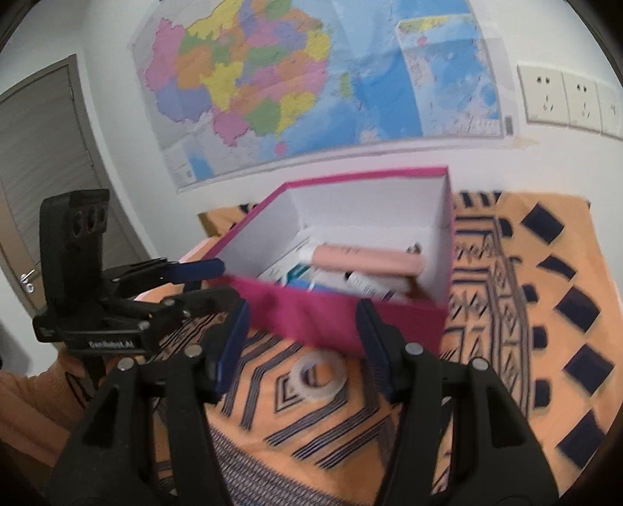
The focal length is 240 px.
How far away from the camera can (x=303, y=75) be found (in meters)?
0.341

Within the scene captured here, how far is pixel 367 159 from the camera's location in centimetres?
38.1

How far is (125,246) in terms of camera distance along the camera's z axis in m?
1.191

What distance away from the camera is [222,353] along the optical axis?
0.075m

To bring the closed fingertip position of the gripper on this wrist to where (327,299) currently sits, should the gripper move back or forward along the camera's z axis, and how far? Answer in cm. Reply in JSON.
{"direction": "forward", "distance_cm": 5.2}

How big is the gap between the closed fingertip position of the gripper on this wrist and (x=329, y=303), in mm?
59

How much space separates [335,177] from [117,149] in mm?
1231

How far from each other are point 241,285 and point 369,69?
0.354m

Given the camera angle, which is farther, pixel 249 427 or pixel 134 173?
pixel 134 173

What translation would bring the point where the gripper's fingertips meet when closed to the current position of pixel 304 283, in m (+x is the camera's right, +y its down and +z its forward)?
(0.003, 0.019, 0.204)

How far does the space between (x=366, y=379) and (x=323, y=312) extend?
0.087 m

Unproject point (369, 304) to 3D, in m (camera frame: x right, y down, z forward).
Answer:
(0.031, 0.028, 0.105)

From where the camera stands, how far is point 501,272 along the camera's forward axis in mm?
232

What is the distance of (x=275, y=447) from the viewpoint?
0.537 ft

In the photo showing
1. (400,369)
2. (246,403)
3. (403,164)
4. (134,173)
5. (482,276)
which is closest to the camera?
(400,369)

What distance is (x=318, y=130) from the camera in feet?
1.296

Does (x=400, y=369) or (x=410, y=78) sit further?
(x=410, y=78)

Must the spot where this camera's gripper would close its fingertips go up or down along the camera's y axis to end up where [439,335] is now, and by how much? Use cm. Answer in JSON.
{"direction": "down", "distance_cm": 3.0}

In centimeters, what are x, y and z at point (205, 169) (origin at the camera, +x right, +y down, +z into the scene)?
(-27.7, -21.4, 62.6)

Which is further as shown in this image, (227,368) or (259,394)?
(259,394)

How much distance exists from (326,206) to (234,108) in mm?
298

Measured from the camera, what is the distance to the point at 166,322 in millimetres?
126

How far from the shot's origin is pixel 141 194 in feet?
3.303

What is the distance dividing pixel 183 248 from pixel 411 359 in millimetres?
1149

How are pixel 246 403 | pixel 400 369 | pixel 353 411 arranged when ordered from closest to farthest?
1. pixel 400 369
2. pixel 353 411
3. pixel 246 403

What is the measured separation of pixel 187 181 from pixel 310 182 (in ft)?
1.649

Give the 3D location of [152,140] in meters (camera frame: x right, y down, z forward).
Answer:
(-0.548, -0.379, 0.694)
